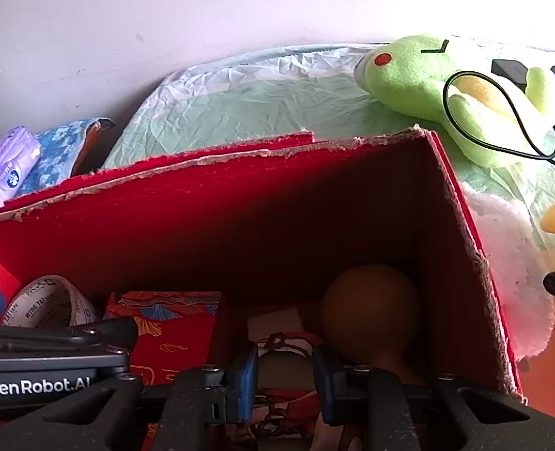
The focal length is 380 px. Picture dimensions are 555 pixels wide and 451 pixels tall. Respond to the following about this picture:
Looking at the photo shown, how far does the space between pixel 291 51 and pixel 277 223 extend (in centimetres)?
39.3

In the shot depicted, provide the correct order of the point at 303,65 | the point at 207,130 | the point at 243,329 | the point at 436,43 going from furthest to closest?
the point at 303,65
the point at 207,130
the point at 436,43
the point at 243,329

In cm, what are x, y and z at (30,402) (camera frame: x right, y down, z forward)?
(-6.9, 4.7, 8.2)

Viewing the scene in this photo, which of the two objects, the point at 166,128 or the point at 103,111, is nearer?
the point at 166,128

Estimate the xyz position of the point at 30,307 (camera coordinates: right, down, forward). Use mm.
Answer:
(-189, 58, 246)

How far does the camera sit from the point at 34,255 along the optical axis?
0.730ft

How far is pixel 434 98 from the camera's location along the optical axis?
290 millimetres

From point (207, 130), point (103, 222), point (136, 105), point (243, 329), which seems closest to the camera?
point (103, 222)

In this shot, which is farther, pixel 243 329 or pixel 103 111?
pixel 103 111

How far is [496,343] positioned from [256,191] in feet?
0.407

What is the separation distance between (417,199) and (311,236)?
58 millimetres

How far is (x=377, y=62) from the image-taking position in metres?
0.332

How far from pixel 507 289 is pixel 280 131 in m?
0.300

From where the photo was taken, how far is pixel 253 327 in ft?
0.688

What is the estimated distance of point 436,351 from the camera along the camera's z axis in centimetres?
16.7

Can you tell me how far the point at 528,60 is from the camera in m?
0.396

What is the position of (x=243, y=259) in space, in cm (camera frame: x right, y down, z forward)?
(-1.9, 1.9, 21.8)

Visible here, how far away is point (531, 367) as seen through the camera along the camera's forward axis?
191 millimetres

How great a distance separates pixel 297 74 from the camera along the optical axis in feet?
1.549

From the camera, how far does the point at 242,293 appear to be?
24.1 centimetres

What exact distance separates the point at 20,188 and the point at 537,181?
64.6 centimetres

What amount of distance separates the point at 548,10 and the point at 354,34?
0.980 feet
